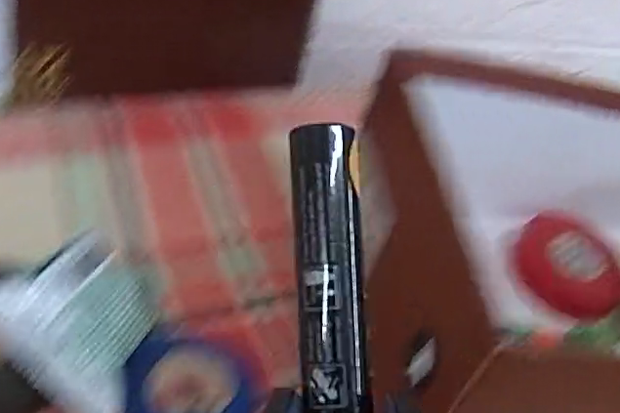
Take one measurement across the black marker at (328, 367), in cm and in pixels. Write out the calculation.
Actual span ~ 1.3 cm
Edges: (301, 369), (368, 365)
Span in the image = sqrt((368 - 301)**2 + (369 - 365)**2) = 67 px
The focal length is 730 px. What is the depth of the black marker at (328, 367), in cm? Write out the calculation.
Depth = focal length * actual span / span in the image = 730 * 1.3 / 67 = 14.2 cm
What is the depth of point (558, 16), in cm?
63.9
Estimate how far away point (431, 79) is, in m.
0.367
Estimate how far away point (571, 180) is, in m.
0.438
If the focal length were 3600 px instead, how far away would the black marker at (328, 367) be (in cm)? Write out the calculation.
Depth = focal length * actual span / span in the image = 3600 * 1.3 / 67 = 69.9 cm
